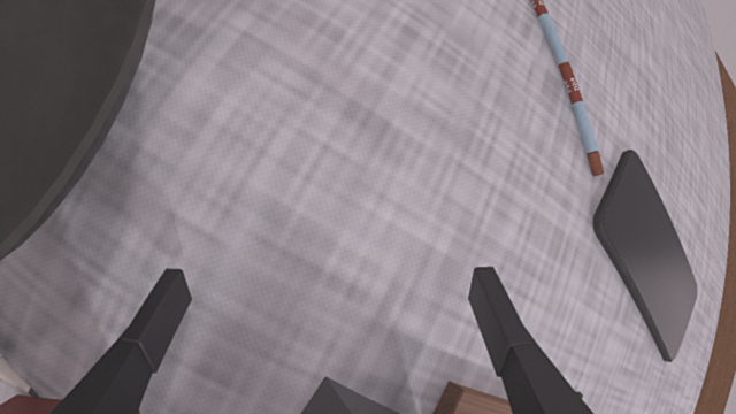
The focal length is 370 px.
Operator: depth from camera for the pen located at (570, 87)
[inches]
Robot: About 7.4 inches
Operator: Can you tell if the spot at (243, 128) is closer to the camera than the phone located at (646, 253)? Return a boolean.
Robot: True
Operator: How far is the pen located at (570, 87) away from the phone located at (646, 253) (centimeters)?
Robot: About 11.9 centimeters
